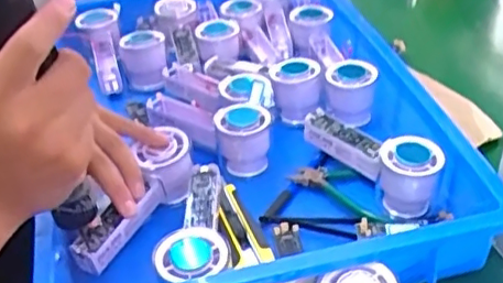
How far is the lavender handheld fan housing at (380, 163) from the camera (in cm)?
60.7
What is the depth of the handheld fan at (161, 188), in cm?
57.6
